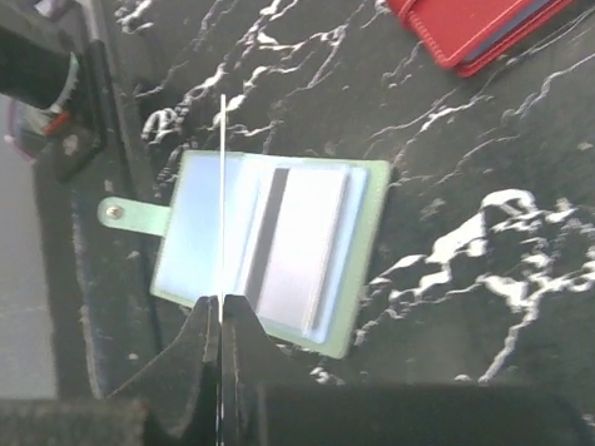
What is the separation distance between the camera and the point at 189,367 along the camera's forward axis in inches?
3.69

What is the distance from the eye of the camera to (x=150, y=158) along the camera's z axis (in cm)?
41.5

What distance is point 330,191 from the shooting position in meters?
0.297

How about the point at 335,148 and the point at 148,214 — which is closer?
the point at 335,148

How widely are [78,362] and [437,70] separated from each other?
332mm

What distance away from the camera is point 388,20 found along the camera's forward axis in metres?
0.312

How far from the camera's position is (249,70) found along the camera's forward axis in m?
0.369

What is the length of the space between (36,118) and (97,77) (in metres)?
0.093

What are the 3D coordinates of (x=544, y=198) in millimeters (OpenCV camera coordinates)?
(104, -10, 245)

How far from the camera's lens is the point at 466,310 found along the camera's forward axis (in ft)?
0.827

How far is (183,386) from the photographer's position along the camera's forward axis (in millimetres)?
84

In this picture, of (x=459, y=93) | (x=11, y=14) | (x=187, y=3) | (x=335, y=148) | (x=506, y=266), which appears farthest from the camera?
(x=187, y=3)

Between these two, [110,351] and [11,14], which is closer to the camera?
[11,14]

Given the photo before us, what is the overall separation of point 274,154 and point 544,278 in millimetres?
167

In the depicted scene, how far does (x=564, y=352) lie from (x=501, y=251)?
0.048m

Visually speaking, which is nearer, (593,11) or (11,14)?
(11,14)

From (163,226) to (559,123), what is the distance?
0.248 meters

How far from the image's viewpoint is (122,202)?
38.2cm

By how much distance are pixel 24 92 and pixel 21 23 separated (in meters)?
0.290

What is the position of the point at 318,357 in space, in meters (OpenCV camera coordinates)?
(0.010, 0.071, 0.289)

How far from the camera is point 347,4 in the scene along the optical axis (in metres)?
0.332

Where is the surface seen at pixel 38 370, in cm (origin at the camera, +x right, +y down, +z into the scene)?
(-22.4, 12.8, 44.2)

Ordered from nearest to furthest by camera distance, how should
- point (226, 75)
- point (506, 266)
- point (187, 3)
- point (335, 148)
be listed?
1. point (506, 266)
2. point (335, 148)
3. point (226, 75)
4. point (187, 3)
